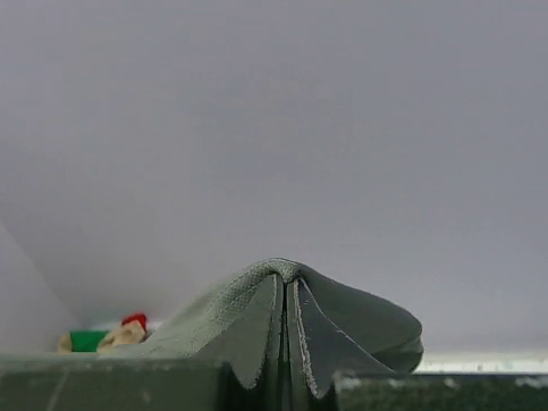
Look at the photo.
Give me the depth of the point at [429, 305].
A: 46 cm
B: 27 cm
C: 15 cm
D: 79 cm
Answer: D
In this picture, how far from the camera is the point at [441, 224]?
A: 140 cm
B: 198 cm
C: 70 cm
D: 99 cm
Answer: C
Tell me whether the point at [285, 40] is closer to the camera than the point at [218, 347].
A: No
B: Yes
Answer: A
How far into the scene is the point at [261, 91], counting from the camera?
A: 65 cm
B: 24 cm
C: 39 cm
Answer: A
camera to the point at [87, 243] distance pls
A: 63 cm
B: 93 cm
Answer: B
